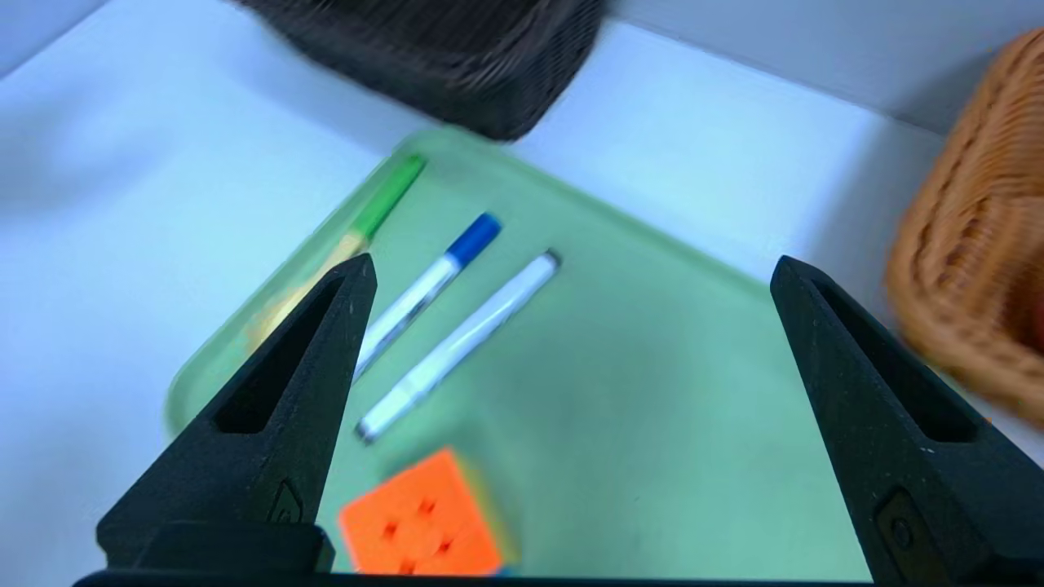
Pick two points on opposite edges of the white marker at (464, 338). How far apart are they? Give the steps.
Real size ≈ 15.0 cm
Opposite edges: (360, 436), (555, 255)
Size in the image = √((555 − 360)² + (436 − 255)²) = 266 px
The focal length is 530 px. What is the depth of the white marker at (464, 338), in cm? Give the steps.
Distance = focal length × real size / size in the image = 530 × 15.0 / 266 = 29.9 cm
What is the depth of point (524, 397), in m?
0.299
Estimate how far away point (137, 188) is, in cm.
41.3
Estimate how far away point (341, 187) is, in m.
0.388
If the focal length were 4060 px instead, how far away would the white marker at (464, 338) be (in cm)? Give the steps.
Distance = focal length × real size / size in the image = 4060 × 15.0 / 266 = 228.9 cm
